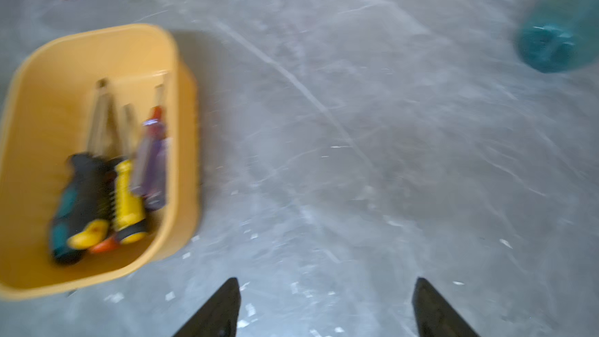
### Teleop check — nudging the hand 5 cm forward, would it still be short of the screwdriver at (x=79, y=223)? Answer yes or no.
Yes

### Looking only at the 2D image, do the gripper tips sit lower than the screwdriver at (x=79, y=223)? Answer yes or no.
Yes

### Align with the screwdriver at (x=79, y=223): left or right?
Left

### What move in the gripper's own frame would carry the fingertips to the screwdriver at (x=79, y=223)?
23.6 cm left, 6.7 cm down, 11.1 cm forward

